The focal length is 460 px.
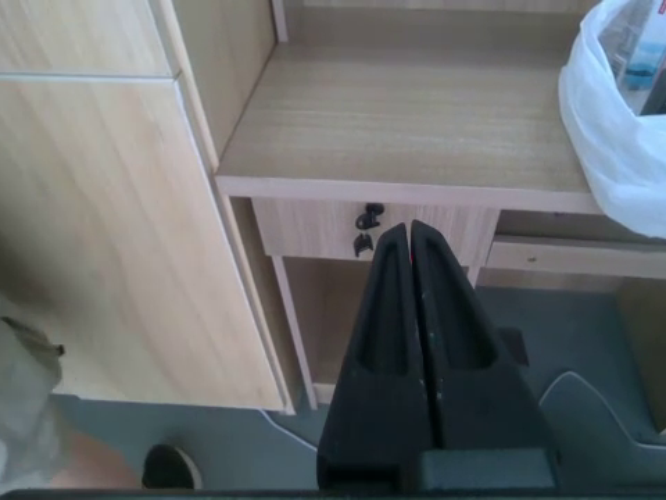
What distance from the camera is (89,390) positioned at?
93.9 cm

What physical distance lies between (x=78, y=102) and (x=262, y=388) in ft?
1.893

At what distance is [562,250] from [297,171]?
1.104 feet

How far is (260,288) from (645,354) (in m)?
0.878

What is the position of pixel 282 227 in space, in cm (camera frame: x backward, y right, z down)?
(-56.9, -5.9, -2.6)

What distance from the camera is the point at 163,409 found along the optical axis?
1.008 meters

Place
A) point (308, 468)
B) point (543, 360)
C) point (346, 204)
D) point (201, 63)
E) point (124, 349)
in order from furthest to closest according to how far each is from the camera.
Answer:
point (543, 360) → point (308, 468) → point (124, 349) → point (346, 204) → point (201, 63)

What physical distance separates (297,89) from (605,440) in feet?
3.090

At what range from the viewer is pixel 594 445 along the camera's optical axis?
37.06 inches

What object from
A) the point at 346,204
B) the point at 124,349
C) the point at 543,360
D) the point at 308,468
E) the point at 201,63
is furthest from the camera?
the point at 543,360

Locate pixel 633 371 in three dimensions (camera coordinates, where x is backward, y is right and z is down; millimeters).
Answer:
(-1026, 703, 284)

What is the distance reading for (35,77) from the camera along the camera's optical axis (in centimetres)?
45.3

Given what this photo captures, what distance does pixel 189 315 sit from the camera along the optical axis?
71.2 centimetres

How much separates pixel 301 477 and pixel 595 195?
76.2 centimetres

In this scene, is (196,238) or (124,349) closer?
(196,238)

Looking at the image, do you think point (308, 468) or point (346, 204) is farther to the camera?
point (308, 468)

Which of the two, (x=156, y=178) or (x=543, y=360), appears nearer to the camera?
(x=156, y=178)

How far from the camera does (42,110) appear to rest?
47.8 centimetres

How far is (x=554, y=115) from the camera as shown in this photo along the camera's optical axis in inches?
22.03

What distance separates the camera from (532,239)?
1.821 ft

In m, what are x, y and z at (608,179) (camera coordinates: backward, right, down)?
(-0.419, 0.260, -0.065)

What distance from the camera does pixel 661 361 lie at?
92.9cm

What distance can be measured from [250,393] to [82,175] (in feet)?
1.688
